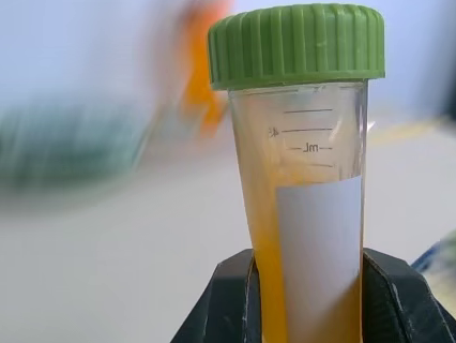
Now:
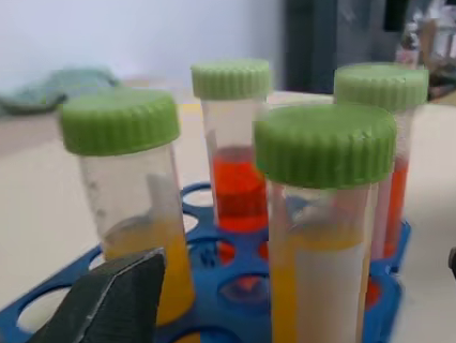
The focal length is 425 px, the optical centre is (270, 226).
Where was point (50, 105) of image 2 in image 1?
hidden
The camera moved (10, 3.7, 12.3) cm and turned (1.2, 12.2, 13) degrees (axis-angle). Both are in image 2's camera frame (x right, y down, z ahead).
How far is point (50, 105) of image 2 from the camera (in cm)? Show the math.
In image 1: hidden, so can't triangulate
Estimated depth ~ 59.9 cm
